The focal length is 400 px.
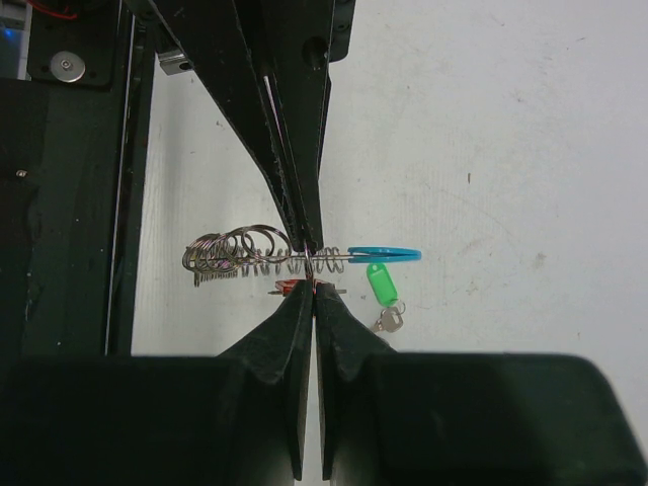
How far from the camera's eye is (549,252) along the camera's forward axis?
1.544 feet

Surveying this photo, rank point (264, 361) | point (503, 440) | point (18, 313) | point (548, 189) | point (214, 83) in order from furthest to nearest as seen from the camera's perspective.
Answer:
point (548, 189) > point (18, 313) > point (214, 83) > point (264, 361) > point (503, 440)

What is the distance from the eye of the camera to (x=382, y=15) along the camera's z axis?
0.449 meters

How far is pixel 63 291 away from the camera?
353 millimetres

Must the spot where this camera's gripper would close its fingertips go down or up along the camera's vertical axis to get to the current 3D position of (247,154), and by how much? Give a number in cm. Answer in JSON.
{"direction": "up", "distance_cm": 10.6}

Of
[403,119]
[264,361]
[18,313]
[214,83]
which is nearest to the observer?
[264,361]

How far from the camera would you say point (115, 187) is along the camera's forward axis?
37.2cm

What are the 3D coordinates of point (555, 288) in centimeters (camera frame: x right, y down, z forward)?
(27.7, 5.5, 46.9)

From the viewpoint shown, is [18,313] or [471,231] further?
[471,231]

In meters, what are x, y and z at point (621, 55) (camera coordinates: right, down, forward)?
(0.397, -0.247, 0.523)

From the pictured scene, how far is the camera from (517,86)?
0.482 meters

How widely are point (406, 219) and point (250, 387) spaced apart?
406 mm

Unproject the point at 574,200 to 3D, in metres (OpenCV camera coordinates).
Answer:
(0.311, -0.050, 0.485)

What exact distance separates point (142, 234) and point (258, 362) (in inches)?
13.27

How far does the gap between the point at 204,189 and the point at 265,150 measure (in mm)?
272

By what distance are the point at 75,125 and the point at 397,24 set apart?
35.5 centimetres

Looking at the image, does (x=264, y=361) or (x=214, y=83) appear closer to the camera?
(x=264, y=361)

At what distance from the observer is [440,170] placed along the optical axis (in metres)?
0.448

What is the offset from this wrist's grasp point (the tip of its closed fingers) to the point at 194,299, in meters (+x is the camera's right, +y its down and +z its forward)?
(-0.117, 0.036, 0.229)

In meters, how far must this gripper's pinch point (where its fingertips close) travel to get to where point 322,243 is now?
0.023

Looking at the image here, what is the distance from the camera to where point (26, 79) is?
360mm

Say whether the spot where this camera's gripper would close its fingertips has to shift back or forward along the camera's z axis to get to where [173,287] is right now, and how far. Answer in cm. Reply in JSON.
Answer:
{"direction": "forward", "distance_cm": 22.5}

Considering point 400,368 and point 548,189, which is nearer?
point 400,368

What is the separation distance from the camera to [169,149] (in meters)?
0.385

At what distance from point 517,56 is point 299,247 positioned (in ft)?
1.544

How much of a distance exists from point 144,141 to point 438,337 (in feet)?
1.186

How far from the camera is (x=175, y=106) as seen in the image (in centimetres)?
38.9
